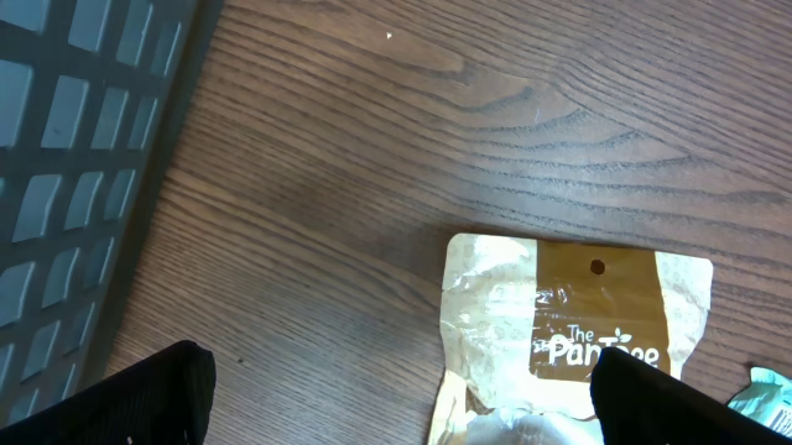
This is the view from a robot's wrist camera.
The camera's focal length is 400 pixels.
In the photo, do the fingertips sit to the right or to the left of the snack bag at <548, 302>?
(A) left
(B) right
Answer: A
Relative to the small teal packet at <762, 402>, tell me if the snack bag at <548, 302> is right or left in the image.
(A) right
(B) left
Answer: B
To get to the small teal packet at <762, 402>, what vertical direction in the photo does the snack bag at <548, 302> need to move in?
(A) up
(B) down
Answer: B
